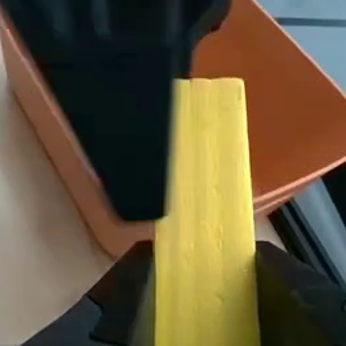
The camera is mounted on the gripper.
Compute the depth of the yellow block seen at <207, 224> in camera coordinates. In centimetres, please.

It's about 10.3 centimetres away.

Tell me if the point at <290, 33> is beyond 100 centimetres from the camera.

yes

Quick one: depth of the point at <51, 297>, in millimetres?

Maybe 278 millimetres.

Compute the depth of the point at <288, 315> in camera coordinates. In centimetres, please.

It's roughly 7.5 centimetres from the lens.

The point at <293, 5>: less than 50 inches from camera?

no

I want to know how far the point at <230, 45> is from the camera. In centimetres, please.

Approximately 37.5 centimetres.

